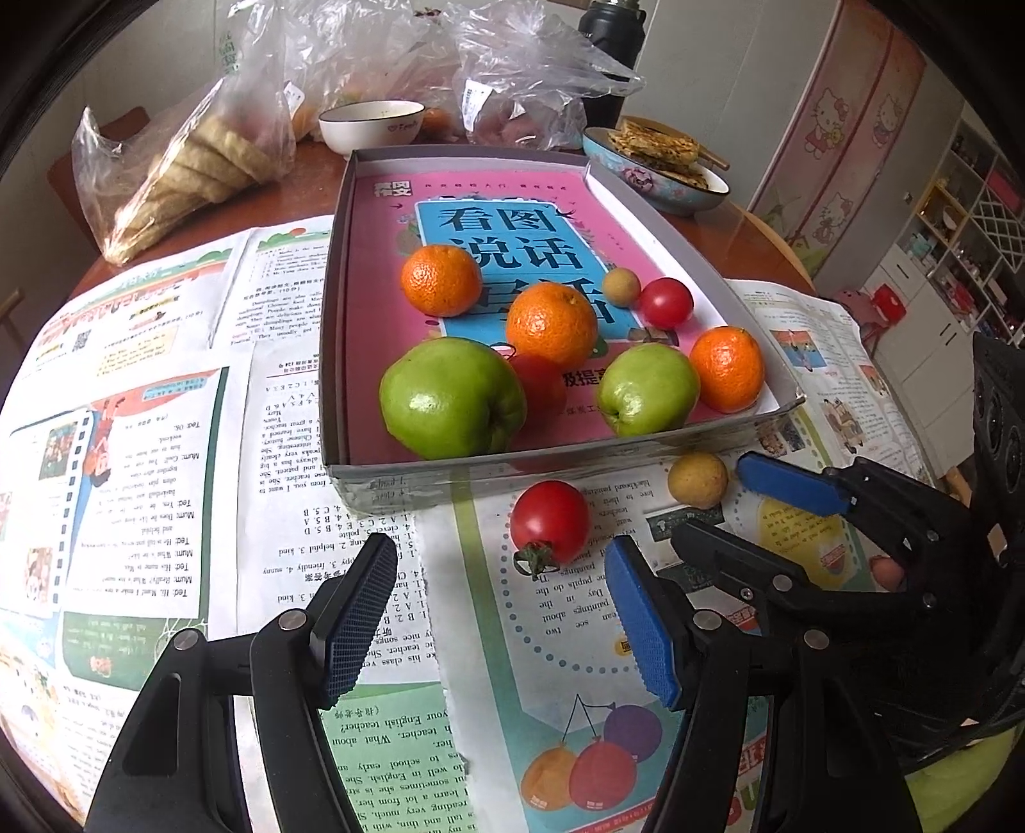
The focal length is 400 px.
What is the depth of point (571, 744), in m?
0.107
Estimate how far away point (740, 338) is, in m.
0.161
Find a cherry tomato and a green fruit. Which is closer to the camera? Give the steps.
Cherry tomato: at (667, 302), depth: about 19.8 cm
Green fruit: at (450, 397), depth: about 11.4 cm
Depths: 11.4 < 19.8
Closer: green fruit
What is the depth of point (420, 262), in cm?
16.8
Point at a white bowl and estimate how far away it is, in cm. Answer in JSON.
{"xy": [350, 128], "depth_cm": 26.8}
